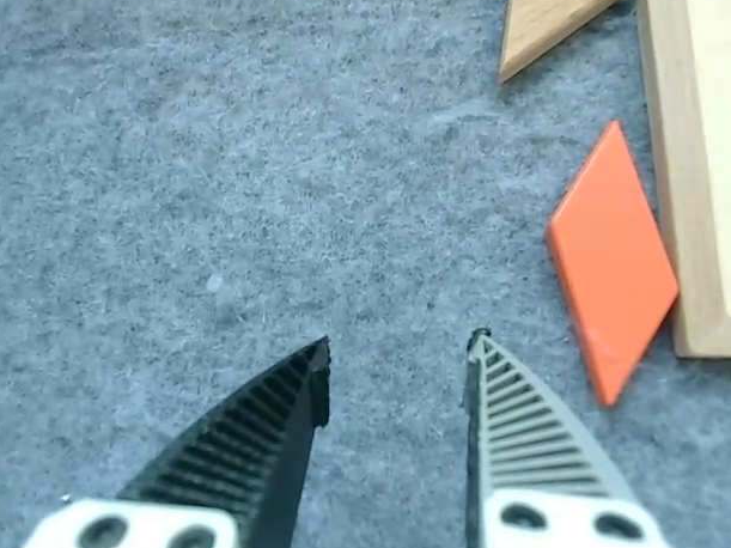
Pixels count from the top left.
**Find the distance between the orange parallelogram at pixel [611, 263] and the camera.**
5.3 inches

**is the camera less than 7 inches away from the spot at pixel [457, 339]
Return a boolean.**
true

**distance from camera to the spot at pixel [513, 193]?**
6.0 inches

**Depth ordering question: the spot at pixel [506, 188] in front of the spot at pixel [312, 399] relative to the camera? Return a boolean.**
false

**Now find how far the orange parallelogram at pixel [611, 263] is from the spot at pixel [513, 193].**
1.3 inches

